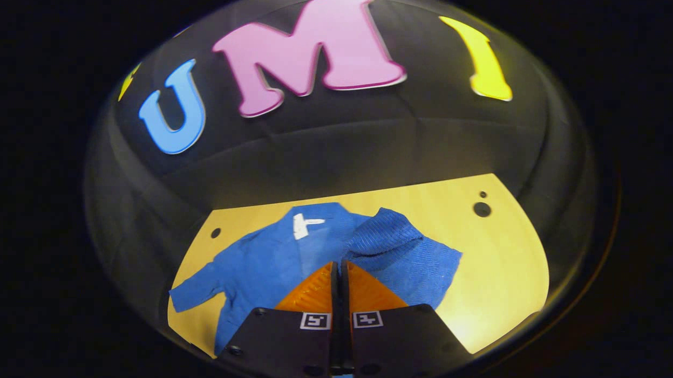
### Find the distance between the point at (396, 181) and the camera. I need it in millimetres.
roughly 459 mm

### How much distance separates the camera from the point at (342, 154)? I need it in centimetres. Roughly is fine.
roughly 40 cm

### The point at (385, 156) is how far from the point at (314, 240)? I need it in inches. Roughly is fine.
roughly 11 in

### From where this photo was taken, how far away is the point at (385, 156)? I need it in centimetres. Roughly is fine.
roughly 40 cm

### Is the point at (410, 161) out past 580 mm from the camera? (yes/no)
no

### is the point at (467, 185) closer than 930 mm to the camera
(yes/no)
yes

